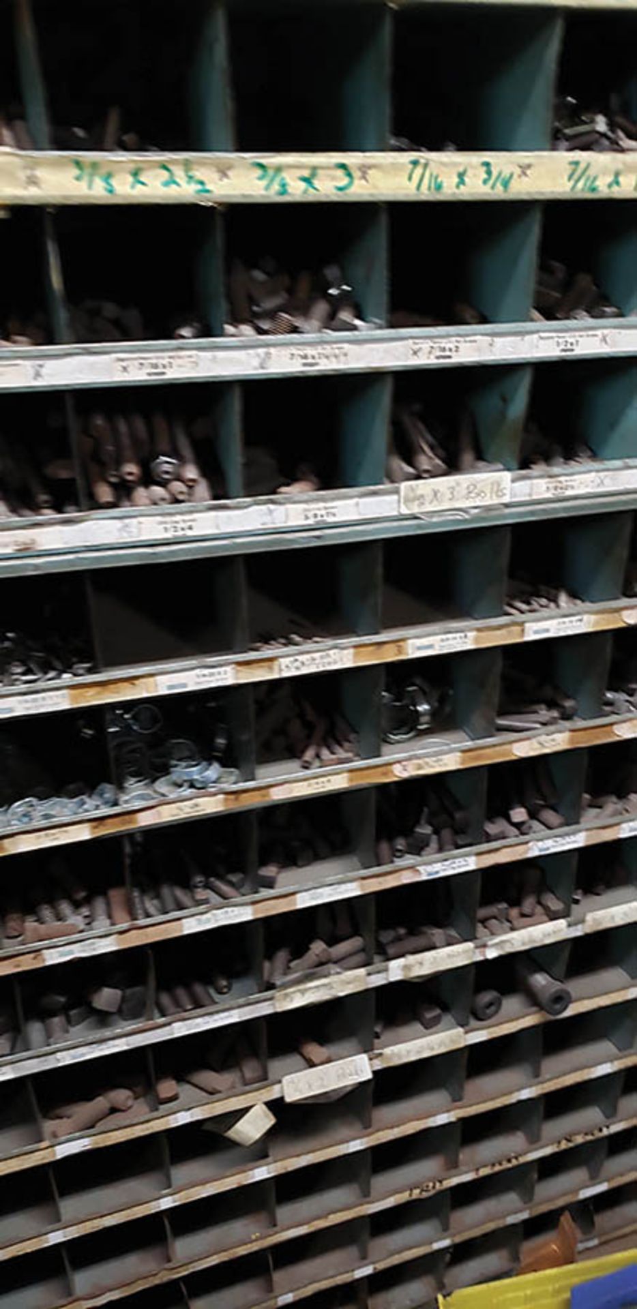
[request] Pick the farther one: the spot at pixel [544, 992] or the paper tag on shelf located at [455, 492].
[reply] the spot at pixel [544, 992]
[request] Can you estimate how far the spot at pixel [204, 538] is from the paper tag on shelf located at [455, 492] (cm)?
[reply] ~18.7 centimetres
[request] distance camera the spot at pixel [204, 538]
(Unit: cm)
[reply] ~88.5 centimetres
